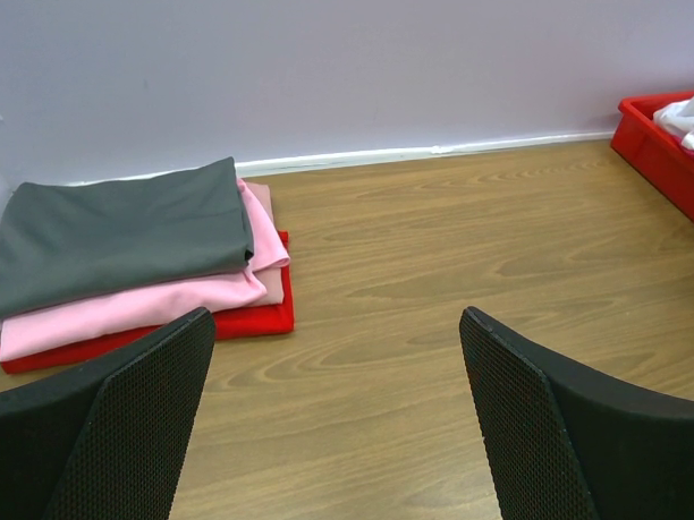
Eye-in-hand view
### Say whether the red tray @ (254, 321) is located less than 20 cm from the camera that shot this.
No

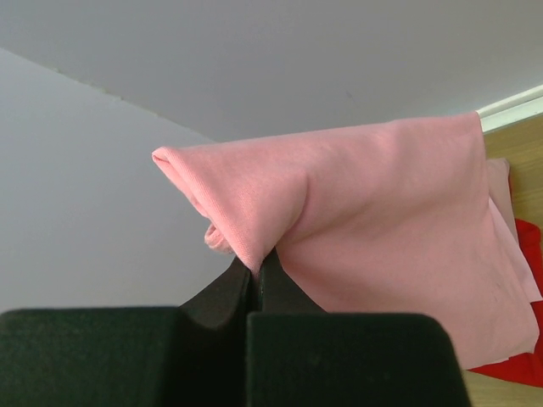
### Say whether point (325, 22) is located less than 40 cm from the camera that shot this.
Yes

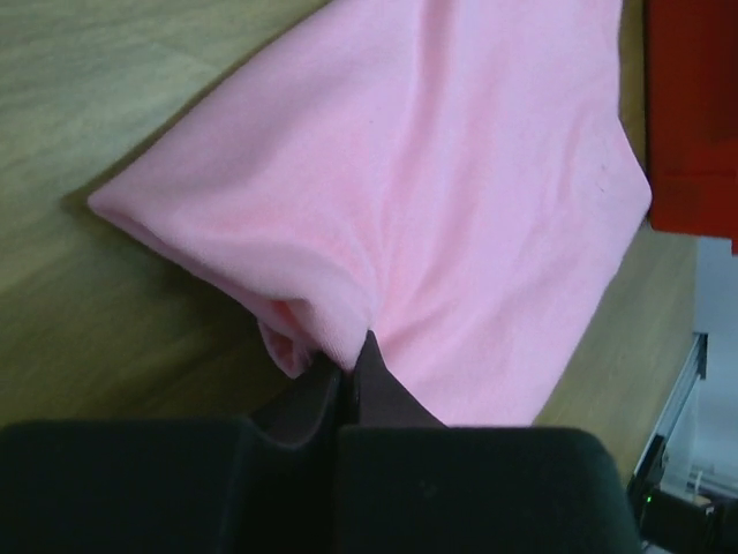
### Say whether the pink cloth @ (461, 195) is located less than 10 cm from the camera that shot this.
No

